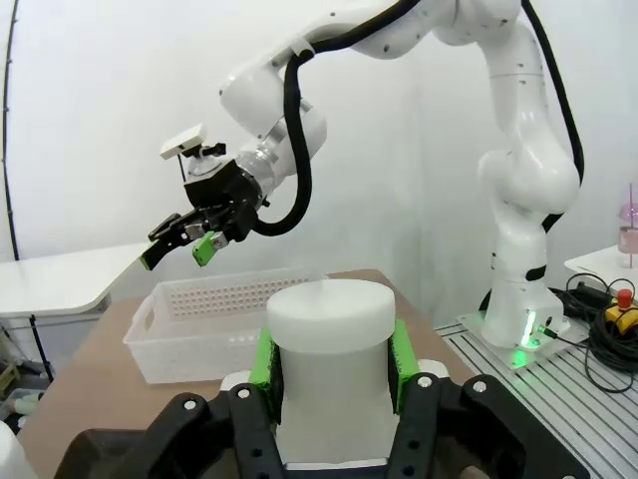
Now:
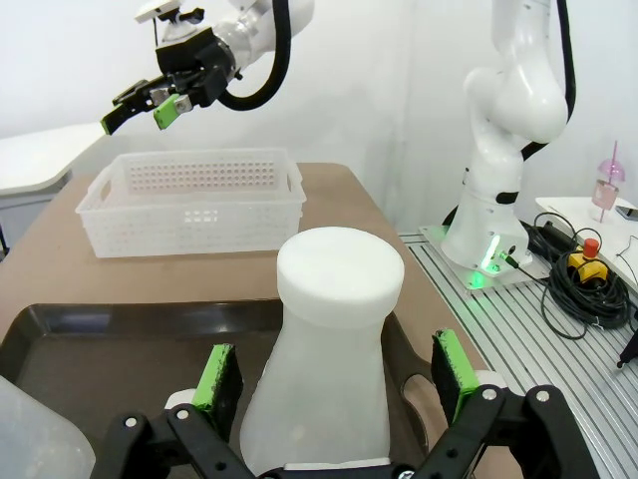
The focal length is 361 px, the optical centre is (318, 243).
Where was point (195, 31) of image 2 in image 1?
[220, 165]
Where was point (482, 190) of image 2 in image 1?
[512, 271]
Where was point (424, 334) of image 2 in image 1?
hidden
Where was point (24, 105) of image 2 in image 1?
[55, 226]
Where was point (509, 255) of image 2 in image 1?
[547, 327]
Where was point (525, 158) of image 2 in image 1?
[547, 230]
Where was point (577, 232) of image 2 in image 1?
[609, 285]
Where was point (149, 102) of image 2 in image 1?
[184, 236]
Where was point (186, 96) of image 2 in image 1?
[221, 232]
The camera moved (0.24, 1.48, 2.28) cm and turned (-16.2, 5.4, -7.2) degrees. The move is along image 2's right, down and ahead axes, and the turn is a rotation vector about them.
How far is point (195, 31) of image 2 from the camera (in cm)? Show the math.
In image 1: (220, 165)
Lens distortion: too large to triangulate
Depth by eye ≈ 36.9 cm
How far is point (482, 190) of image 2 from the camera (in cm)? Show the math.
In image 1: (512, 271)
Lens distortion: too large to triangulate
Depth by eye ≈ 61.4 cm
